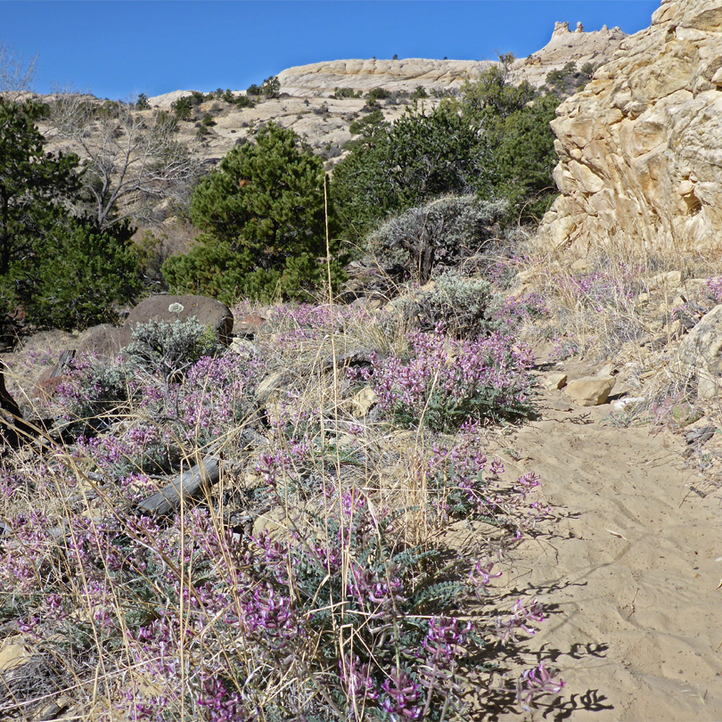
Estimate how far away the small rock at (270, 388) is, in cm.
407.6
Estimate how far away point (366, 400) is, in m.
3.65
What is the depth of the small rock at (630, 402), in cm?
344.7
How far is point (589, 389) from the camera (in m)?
3.59
